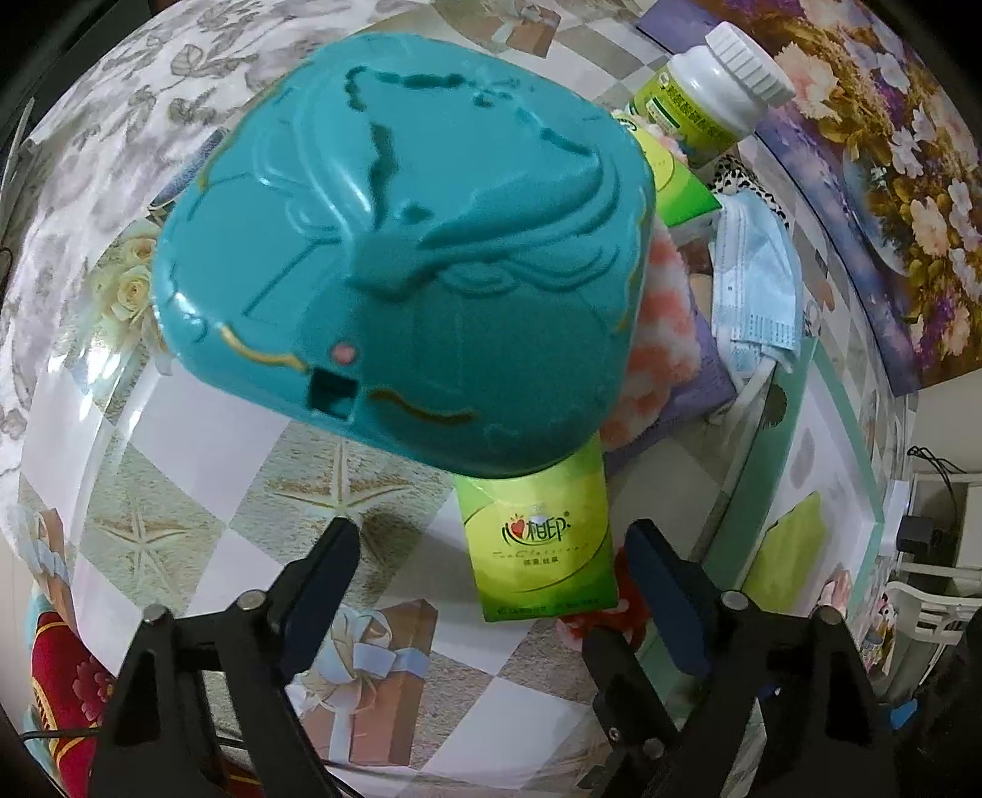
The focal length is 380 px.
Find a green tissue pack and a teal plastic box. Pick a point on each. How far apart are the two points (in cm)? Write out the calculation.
Green tissue pack: pixel (541, 541), depth ≈ 11.0 cm
Teal plastic box: pixel (399, 246), depth ≈ 4.3 cm
Difference across the image ≈ 6.4 cm
Depth difference = 11.0 - 4.3 = 6.7 cm
Straight-line distance = √(difference across the image² + depth difference²) = √(6.4² + 6.7²) = 9.3 cm
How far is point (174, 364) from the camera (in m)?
0.10
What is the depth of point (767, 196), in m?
0.13
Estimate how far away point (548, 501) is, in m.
0.11
